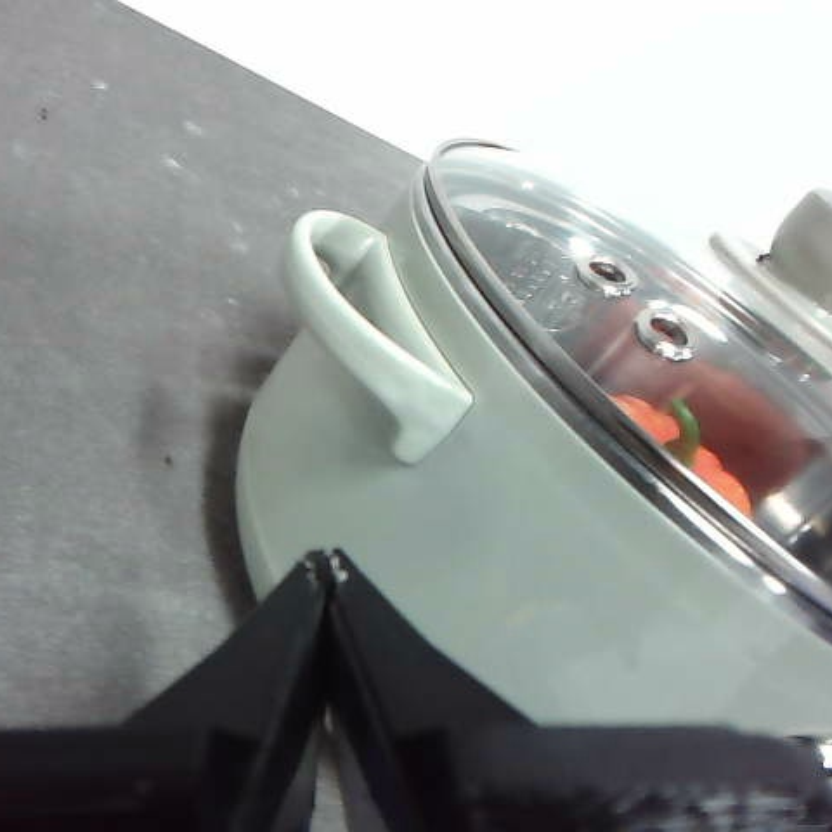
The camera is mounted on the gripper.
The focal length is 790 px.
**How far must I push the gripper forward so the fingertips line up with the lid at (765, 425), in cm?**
14.0 cm

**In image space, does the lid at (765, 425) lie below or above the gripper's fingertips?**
above

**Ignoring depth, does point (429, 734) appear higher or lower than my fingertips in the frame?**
lower

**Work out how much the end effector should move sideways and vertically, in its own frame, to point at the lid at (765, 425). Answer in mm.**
152 mm right, 27 mm down

